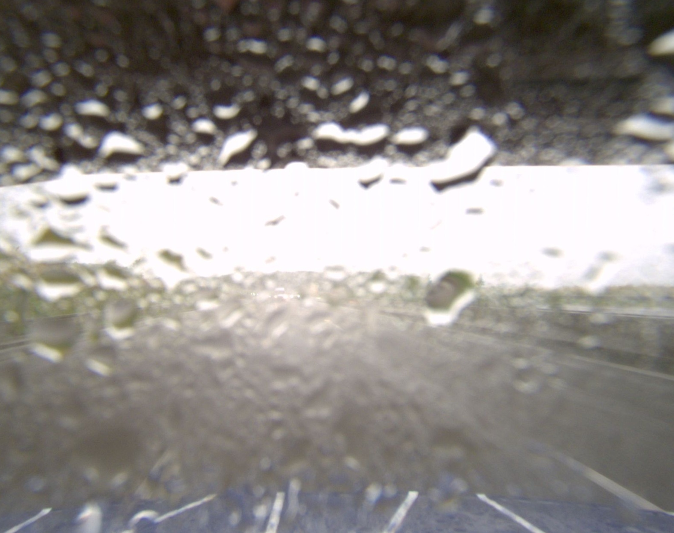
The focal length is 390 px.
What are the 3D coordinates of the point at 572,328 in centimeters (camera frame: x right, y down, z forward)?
(582, 162, 1083)

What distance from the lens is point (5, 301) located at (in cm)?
1862

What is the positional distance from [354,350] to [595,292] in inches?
1431

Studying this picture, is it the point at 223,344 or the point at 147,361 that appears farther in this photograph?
the point at 223,344

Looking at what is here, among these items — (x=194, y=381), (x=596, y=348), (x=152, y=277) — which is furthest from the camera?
(x=152, y=277)

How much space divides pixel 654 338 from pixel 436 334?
6571mm

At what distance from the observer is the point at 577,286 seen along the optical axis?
4191 cm

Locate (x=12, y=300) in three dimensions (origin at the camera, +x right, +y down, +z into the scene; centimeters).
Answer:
(-1809, 185, 1922)

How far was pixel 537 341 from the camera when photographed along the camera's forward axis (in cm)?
1186

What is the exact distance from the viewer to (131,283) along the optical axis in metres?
40.8

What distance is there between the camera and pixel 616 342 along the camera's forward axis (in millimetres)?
9511

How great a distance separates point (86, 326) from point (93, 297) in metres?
11.4

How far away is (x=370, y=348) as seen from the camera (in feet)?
36.3

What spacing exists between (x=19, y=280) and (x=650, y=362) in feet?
93.7

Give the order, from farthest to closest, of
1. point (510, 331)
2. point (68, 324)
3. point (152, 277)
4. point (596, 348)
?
point (152, 277), point (68, 324), point (510, 331), point (596, 348)

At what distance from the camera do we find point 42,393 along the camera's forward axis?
618cm

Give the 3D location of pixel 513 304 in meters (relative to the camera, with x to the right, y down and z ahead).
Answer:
(6.08, 1.41, 14.88)

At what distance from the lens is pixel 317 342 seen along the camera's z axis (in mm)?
12567

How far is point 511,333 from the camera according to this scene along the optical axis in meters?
13.1

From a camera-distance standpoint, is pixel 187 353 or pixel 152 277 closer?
pixel 187 353

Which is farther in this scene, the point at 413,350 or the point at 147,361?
the point at 413,350

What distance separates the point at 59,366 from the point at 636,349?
13.0m

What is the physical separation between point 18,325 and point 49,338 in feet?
4.87
